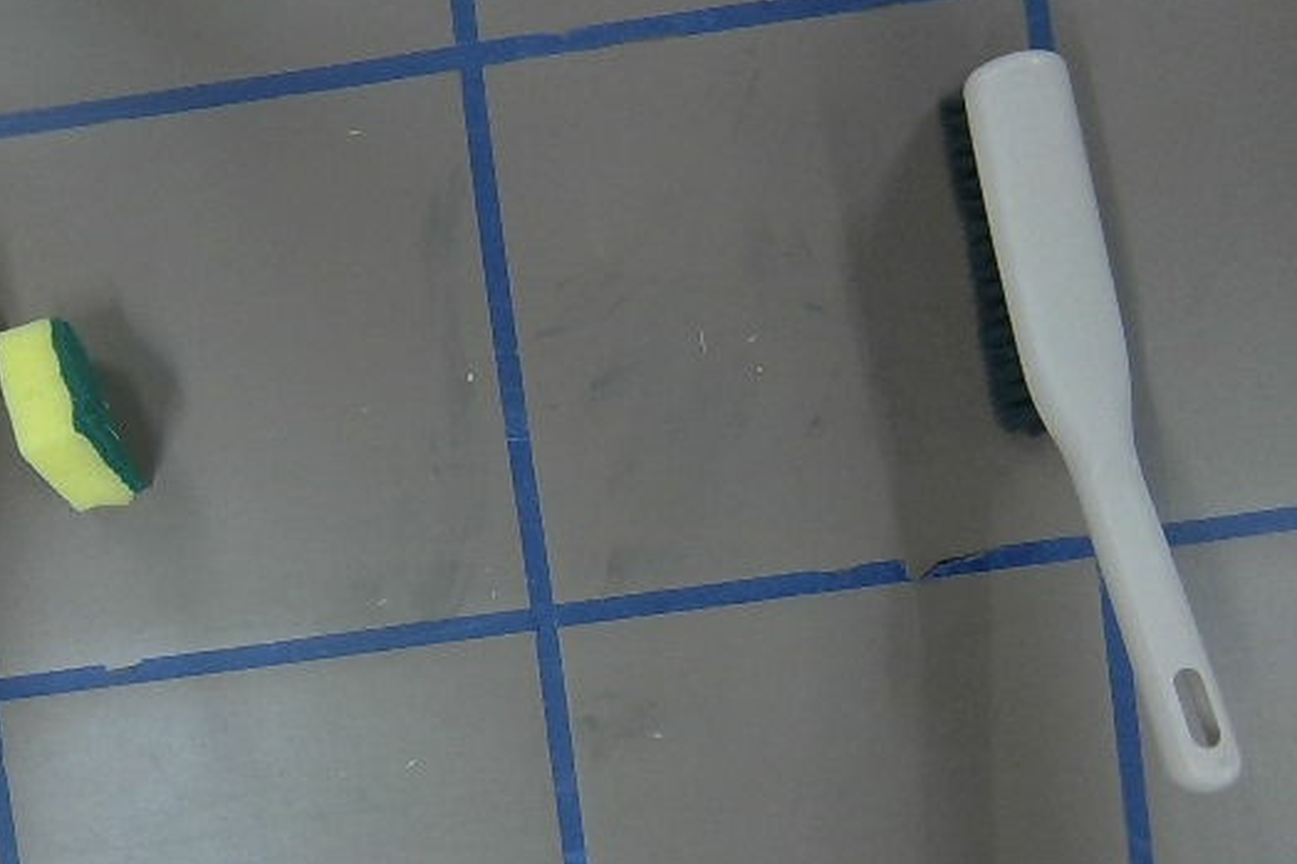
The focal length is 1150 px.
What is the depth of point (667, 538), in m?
0.486
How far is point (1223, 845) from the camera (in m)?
0.483
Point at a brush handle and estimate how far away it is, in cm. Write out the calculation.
Position in the image: (1184, 706)
Edge pixels: (1100, 459), (1210, 788)
Size in pixels = √((1210 − 1100)² + (788 − 459)²) = 347 px
True size ≈ 12.2 cm
Depth = focal length × true size / size in pixels = 1150 × 12.2 / 347 = 40.4 cm
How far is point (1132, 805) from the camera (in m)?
0.484
